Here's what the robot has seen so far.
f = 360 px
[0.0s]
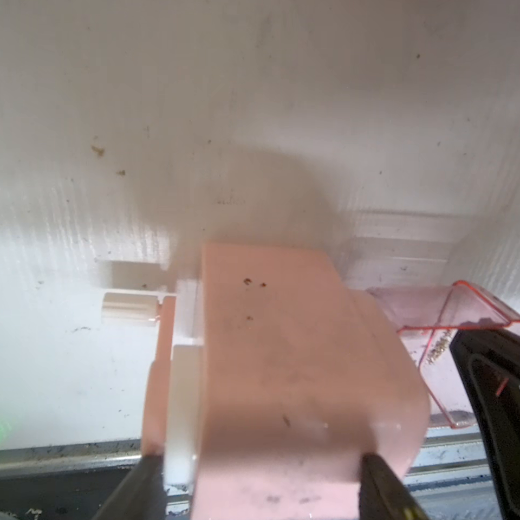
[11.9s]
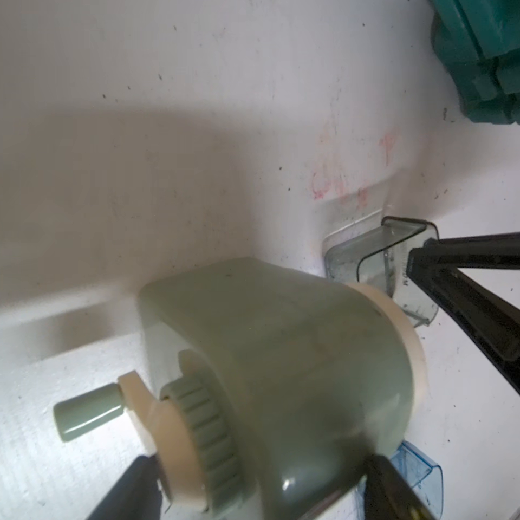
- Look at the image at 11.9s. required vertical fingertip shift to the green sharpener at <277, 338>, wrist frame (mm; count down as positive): -32
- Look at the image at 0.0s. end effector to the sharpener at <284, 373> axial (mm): 7
